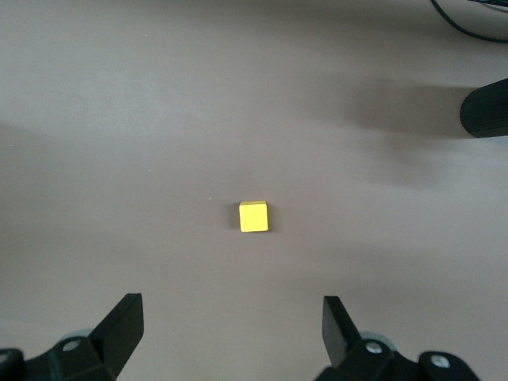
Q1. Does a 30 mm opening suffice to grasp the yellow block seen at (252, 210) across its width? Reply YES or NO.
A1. NO

